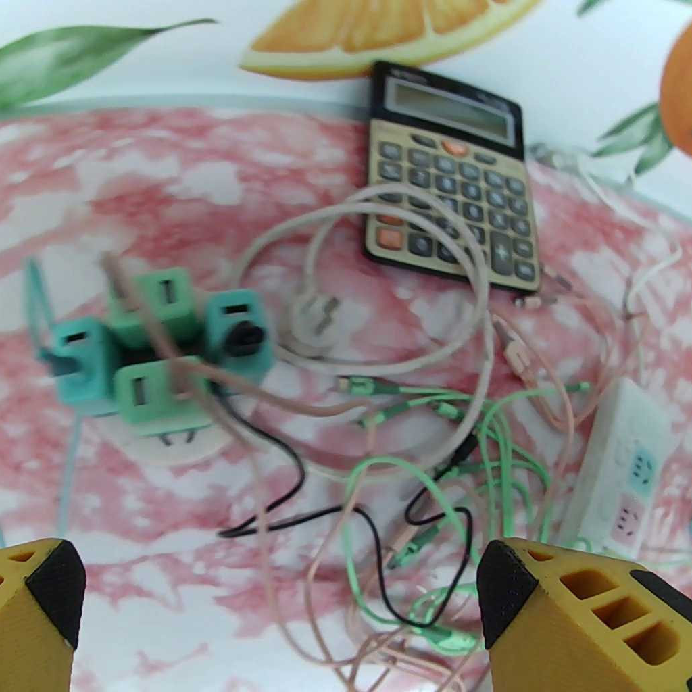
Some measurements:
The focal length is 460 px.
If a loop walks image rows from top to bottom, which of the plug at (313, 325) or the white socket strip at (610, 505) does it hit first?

the plug

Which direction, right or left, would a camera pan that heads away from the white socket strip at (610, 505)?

left

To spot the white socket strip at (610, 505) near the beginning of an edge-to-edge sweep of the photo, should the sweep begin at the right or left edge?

right

